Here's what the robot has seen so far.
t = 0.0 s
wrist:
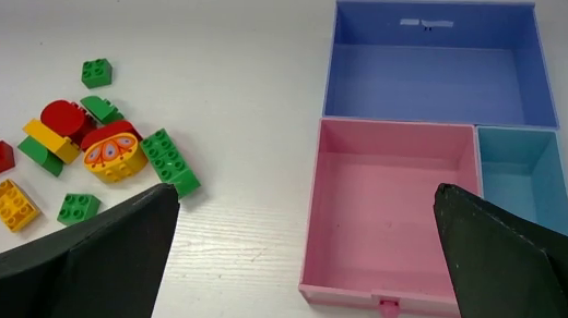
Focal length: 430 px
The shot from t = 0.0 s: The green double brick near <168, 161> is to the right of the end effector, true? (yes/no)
No
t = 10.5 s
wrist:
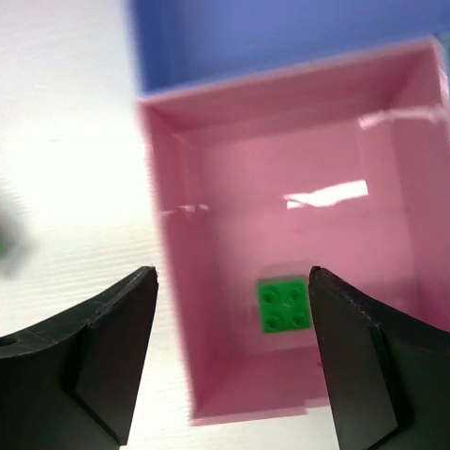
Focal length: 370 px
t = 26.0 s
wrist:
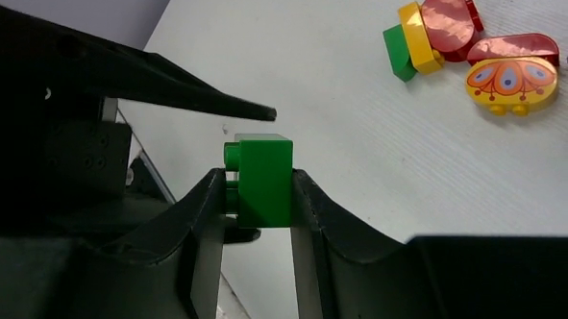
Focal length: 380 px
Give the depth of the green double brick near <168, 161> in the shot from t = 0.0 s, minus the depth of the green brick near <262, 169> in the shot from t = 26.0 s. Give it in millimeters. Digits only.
323
